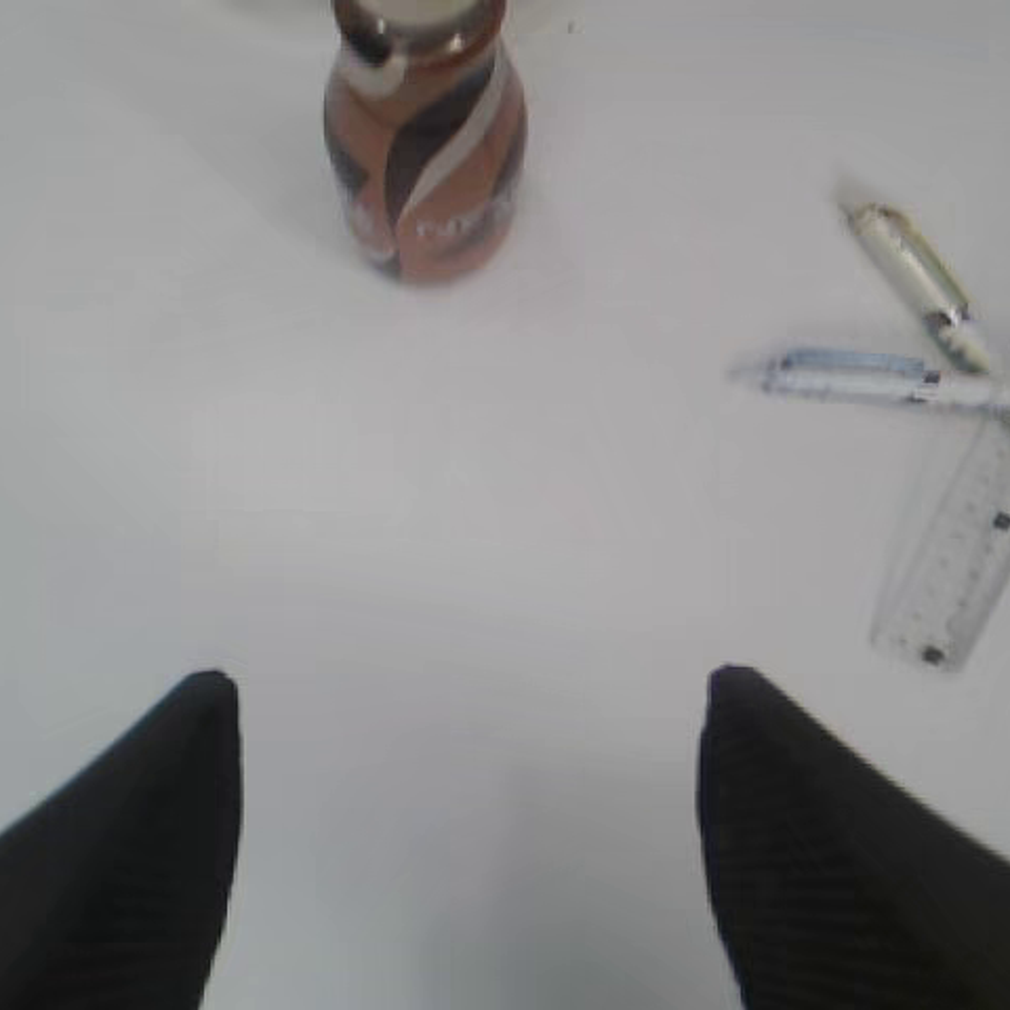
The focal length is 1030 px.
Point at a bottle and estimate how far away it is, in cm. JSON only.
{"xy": [423, 99], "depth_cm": 23.7}
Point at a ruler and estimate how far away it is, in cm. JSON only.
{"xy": [1000, 495], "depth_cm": 34.2}
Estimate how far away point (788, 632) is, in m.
0.348
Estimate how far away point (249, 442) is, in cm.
35.2
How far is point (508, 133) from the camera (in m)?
0.274
